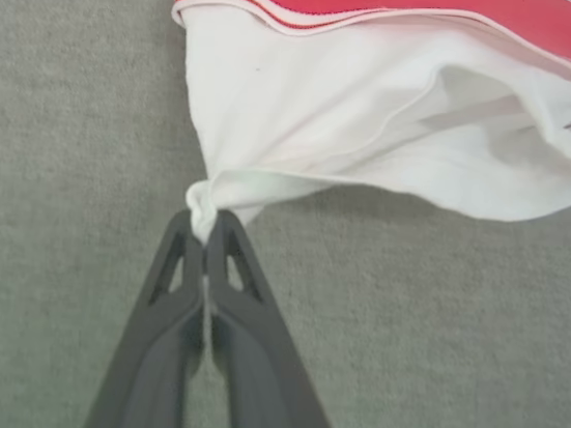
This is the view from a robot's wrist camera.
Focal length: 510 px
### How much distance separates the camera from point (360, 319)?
The camera is separated from point (360, 319) by 18.6 centimetres.

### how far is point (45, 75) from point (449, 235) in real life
The direct distance between point (449, 235) and point (45, 75) works out to 16.8 centimetres.

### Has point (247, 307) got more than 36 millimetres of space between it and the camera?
Yes.

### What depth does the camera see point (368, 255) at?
The z-distance from the camera to point (368, 255) is 19.3 centimetres.

